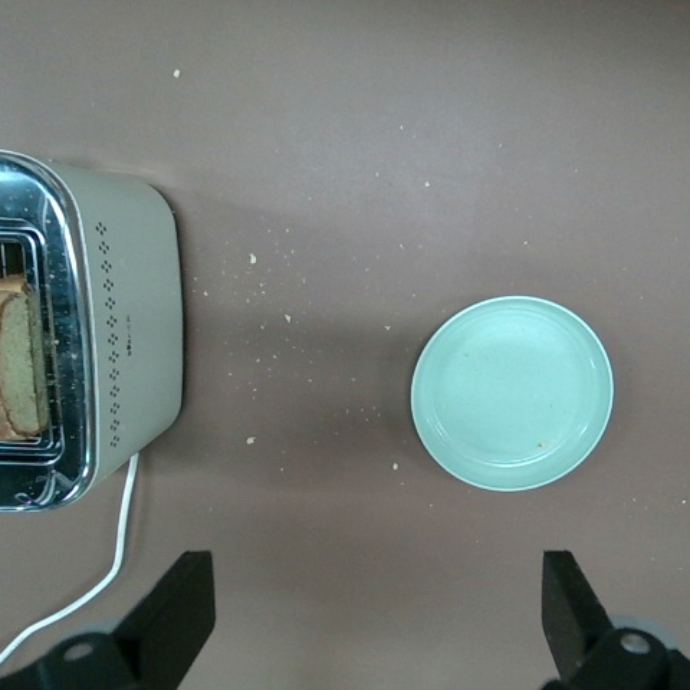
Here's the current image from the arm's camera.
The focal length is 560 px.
Which vertical rule-of-thirds line is the mint-green plate @ 512,384 farther from: left or right?
left

Which way should the toaster slide to reach the nearer side edge of the photo, left or right?
left

